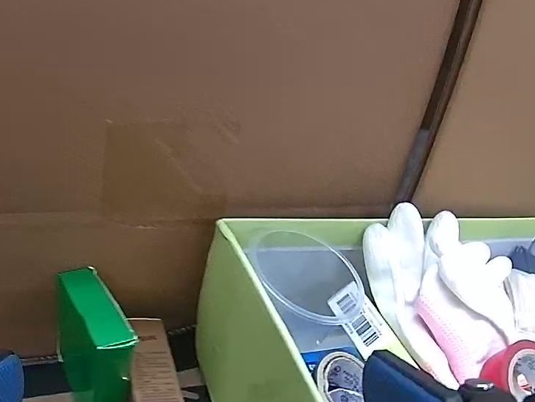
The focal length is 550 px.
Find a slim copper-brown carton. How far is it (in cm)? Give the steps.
Position in the image: (159, 401)
Edge pixels: (131, 391), (181, 389)
Apparent span = √((181 - 131)² + (391 - 389)²) = 50 px
Physical span ≈ 2.5 cm
Depth = focal length · physical span / apparent span = 550 · 2.5 / 50 = 27.5 cm
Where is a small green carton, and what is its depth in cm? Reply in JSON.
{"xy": [93, 349], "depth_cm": 25.2}
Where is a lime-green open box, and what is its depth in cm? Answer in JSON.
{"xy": [259, 372], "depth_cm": 26.0}
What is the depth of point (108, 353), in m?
0.25
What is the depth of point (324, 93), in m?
0.28
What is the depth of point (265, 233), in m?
0.31
